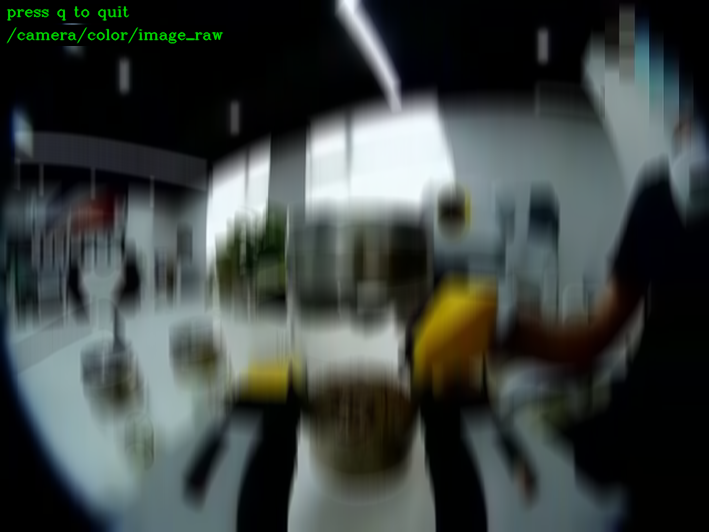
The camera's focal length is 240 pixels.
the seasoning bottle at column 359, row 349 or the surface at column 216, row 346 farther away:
surface at column 216, row 346
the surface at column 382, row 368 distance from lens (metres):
0.073
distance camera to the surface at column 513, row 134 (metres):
1.760
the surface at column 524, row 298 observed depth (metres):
1.289
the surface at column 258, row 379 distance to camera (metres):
0.089
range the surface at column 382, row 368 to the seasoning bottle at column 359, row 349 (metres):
0.011
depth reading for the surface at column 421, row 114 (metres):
2.205
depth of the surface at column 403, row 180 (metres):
2.322
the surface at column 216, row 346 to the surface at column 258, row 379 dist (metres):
0.064
